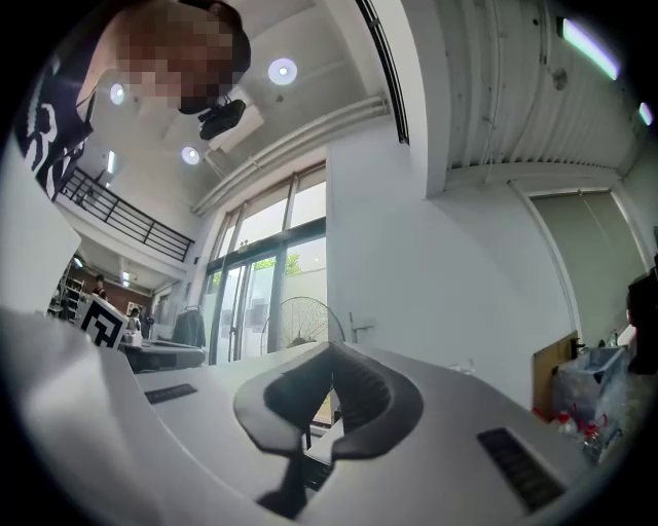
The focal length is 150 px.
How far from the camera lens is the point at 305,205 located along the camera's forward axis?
2.934m

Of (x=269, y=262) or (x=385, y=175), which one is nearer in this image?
(x=385, y=175)

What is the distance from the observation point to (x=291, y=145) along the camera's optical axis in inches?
122.98

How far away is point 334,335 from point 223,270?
10.350 feet

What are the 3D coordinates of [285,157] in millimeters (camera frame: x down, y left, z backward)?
(-2706, 1148, -3394)

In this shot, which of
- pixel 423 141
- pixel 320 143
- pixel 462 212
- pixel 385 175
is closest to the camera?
pixel 423 141

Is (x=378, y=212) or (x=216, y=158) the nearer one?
(x=378, y=212)

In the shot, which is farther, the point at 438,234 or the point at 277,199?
the point at 277,199

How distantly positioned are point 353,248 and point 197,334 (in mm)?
3287

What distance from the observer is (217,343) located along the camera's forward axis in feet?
8.297

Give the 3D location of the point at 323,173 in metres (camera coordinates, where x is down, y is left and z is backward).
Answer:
(-2.077, 0.168, -3.223)

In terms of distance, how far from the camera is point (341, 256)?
171.1 cm

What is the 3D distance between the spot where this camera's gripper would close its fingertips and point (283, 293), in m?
2.349

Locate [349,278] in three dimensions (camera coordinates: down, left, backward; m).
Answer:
(0.147, -0.187, -1.572)

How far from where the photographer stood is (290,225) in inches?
113.13

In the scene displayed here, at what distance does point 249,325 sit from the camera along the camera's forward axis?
92.86 inches

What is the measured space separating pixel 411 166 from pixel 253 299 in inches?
126.01

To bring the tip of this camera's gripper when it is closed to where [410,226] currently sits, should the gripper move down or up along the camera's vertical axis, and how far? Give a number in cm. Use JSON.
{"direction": "up", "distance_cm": 45.9}

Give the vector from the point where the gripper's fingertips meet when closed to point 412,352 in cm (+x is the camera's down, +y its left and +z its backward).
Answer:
(66.7, -67.4, -97.4)

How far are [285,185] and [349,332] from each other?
379.2 centimetres

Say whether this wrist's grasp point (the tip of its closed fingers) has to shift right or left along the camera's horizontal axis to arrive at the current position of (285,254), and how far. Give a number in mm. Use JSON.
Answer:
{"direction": "left", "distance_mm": 774}

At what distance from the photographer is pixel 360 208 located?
1.889 meters

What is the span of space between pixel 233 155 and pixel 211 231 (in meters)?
2.321

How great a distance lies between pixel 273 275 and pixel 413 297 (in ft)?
6.823

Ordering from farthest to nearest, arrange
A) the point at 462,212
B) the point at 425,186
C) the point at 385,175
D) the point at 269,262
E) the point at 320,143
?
the point at 320,143, the point at 269,262, the point at 385,175, the point at 425,186, the point at 462,212

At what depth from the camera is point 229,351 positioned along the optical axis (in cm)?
227.7

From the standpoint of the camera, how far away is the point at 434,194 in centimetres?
155.3
